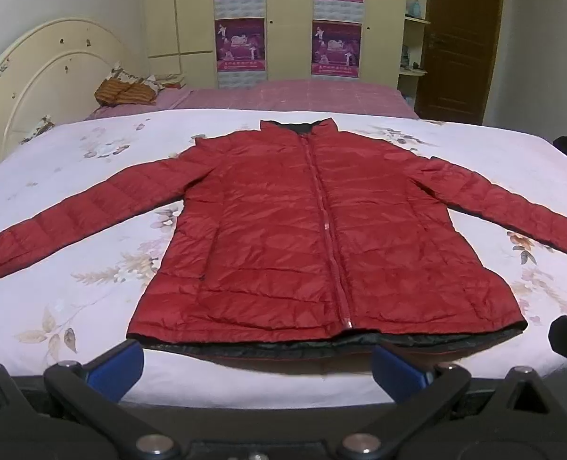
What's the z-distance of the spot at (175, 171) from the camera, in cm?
61.3 centimetres.
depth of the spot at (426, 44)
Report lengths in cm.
274.9 centimetres.
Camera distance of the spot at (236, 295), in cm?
38.2 centimetres.
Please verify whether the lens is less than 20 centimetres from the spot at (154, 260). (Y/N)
N.
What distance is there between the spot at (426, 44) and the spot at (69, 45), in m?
2.879 metres.
